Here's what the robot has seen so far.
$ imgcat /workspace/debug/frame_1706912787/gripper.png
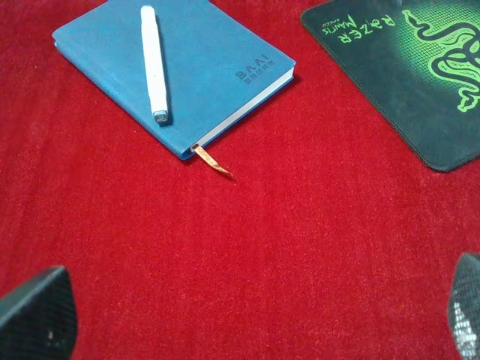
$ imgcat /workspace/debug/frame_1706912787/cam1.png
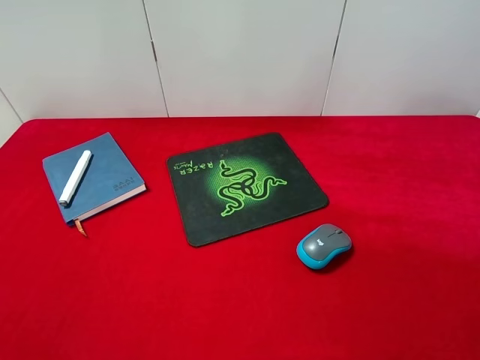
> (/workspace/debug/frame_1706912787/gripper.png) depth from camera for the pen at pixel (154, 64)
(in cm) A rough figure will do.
about 44 centimetres
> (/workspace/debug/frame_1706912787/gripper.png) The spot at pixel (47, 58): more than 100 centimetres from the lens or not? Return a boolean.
false
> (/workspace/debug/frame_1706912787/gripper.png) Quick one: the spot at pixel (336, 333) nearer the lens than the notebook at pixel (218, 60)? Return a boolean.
true
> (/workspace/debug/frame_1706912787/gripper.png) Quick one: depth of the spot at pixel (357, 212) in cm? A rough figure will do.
about 39 centimetres
